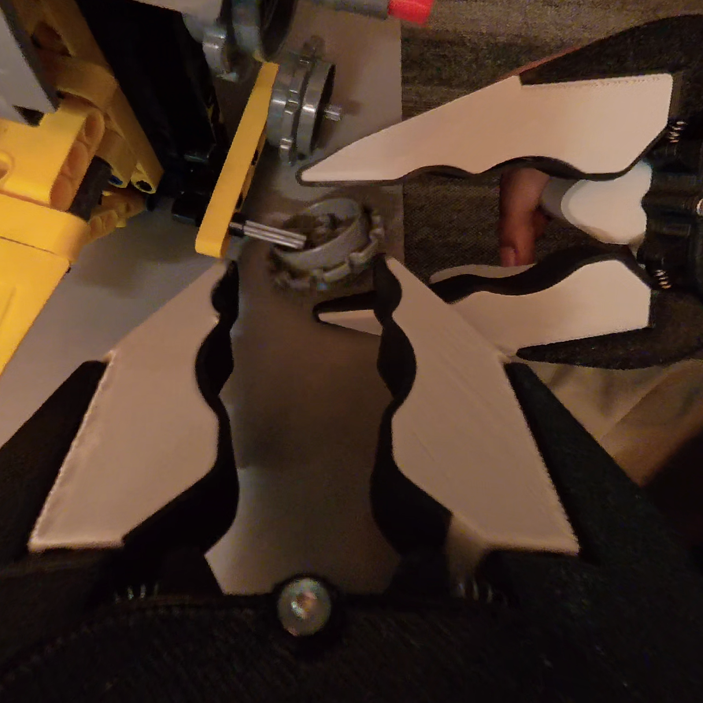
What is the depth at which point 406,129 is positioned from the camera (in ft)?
0.419

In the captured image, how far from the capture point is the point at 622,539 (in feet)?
0.226

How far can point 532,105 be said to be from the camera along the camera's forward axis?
126 mm

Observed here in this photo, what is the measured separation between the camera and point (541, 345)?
15.3 centimetres

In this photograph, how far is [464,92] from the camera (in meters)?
1.042

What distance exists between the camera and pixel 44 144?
80 millimetres

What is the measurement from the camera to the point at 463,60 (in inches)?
41.57

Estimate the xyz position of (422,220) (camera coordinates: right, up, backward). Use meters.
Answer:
(0.145, 0.285, -0.972)

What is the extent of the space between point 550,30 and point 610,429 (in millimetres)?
1200

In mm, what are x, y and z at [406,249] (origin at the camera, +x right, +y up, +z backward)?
(108, 220, -955)

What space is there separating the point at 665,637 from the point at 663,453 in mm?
261

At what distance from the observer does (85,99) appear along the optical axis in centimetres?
8.3

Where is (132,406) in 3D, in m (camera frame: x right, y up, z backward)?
(-0.039, -0.009, -0.081)

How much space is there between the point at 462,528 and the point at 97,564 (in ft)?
0.159

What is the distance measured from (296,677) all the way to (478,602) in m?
0.021

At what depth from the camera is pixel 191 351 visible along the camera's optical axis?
9.4 centimetres
